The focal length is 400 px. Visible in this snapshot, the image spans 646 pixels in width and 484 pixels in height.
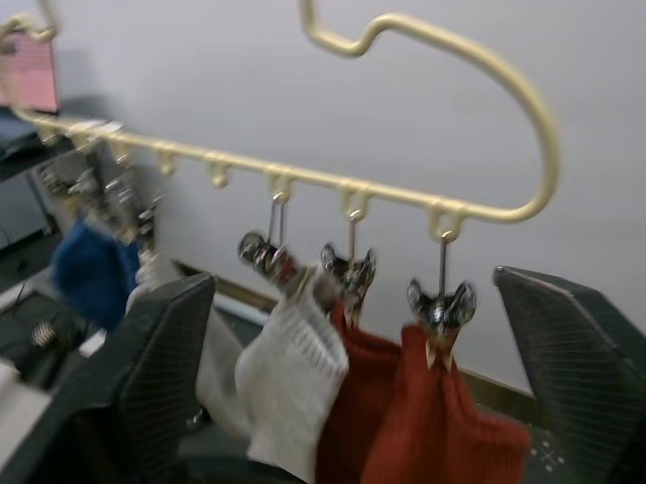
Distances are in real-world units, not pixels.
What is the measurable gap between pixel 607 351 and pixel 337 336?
162mm

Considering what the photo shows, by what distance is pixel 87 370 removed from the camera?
63 millimetres

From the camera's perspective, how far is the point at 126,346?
68 mm

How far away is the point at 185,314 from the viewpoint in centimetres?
8.5

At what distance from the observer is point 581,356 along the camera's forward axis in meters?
0.073

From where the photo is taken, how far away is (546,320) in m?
0.084

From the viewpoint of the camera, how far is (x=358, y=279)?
21.2 centimetres

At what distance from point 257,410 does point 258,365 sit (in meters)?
0.030

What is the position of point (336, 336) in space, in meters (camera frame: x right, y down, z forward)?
(0.008, 0.054, 0.219)

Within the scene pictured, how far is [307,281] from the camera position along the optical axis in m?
0.215

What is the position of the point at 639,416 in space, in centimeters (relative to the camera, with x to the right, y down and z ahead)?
(5.1, 2.8, 6.2)

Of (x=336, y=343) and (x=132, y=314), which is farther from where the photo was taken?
(x=336, y=343)

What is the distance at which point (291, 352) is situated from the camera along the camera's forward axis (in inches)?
8.60

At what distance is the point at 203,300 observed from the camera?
98mm

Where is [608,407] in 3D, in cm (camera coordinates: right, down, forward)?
(4.9, 2.9, 6.7)

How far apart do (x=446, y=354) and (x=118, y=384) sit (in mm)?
172

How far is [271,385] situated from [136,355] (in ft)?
0.570

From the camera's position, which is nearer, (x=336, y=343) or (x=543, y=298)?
(x=543, y=298)

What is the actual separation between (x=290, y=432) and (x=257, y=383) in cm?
3.3

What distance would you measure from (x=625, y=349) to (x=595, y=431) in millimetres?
17
